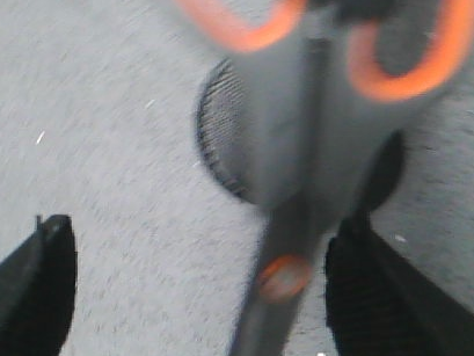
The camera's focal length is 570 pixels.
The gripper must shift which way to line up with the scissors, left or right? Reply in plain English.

From the hand's current position, the scissors is to the right.

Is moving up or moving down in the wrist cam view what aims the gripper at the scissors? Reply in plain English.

To aim directly at the scissors, the end effector must shift, in its own camera frame, up.

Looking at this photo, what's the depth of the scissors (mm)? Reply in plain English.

From the viewpoint of this photo, the scissors is 127 millimetres away.

